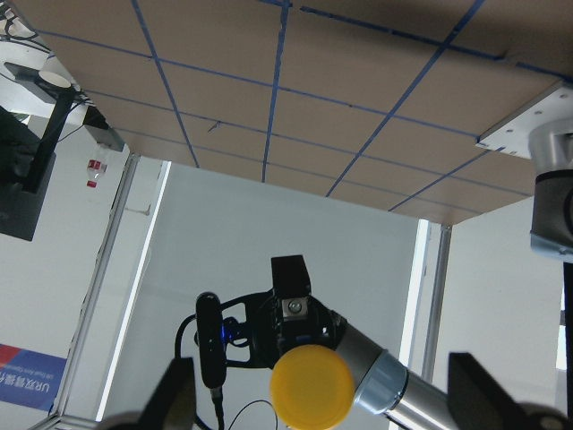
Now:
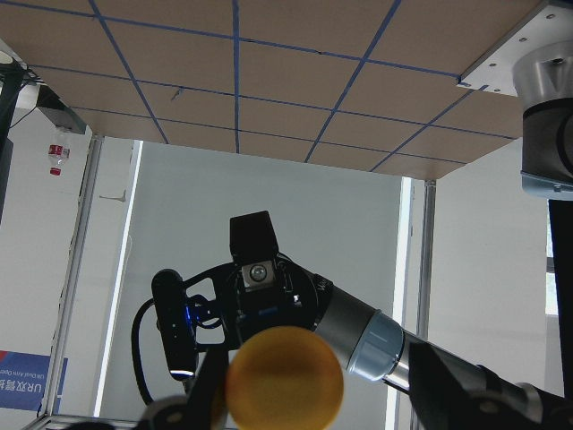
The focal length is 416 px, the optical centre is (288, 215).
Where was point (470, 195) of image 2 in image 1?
[487, 241]
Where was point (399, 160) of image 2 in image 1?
[417, 204]
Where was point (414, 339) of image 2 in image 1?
[418, 380]
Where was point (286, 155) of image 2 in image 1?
[308, 188]
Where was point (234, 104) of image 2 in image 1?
[265, 140]
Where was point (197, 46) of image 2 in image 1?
[239, 89]
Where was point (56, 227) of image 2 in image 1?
[82, 233]
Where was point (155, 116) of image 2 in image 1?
[191, 143]
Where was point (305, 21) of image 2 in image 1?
[339, 78]
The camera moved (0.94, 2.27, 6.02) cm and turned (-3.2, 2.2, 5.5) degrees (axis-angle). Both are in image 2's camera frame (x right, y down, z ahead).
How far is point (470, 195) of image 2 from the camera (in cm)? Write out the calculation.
In image 1: (487, 241)
Lens distortion: small
With the camera's turn undone = (487, 241) rotated by (3.2, -2.2, -5.5) degrees = (468, 199)
Disparity in y = 199 − 195 = 4 px, too small to triangulate
Depth ≈ 270.9 cm
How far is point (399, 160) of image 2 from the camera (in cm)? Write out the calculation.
In image 1: (417, 204)
Lens distortion: small
With the camera's turn undone = (417, 204) rotated by (3.2, -2.2, -5.5) degrees = (397, 169)
Disparity in y = 169 − 160 = 9 px, too small to triangulate
Depth ≈ 135.1 cm
